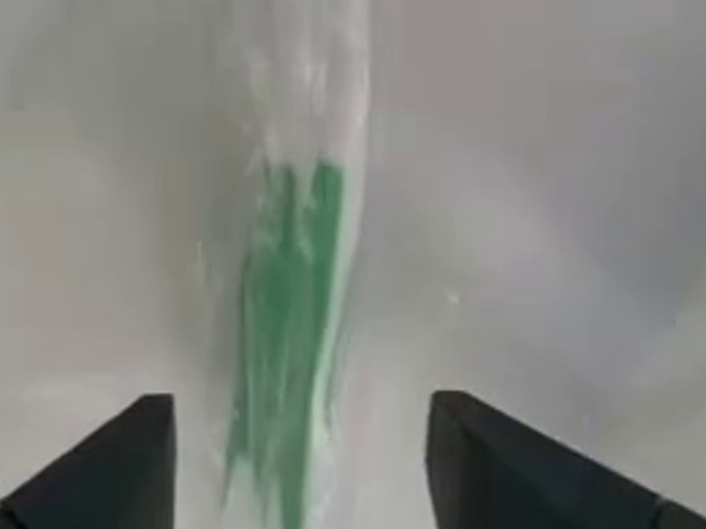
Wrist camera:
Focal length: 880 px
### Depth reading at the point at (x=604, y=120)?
approximately 0.160 metres

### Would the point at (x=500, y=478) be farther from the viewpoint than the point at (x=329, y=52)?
no

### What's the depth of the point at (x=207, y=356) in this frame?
approximately 0.153 metres

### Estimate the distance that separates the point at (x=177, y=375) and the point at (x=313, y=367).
approximately 0.024 metres

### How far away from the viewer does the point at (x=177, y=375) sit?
approximately 0.153 metres

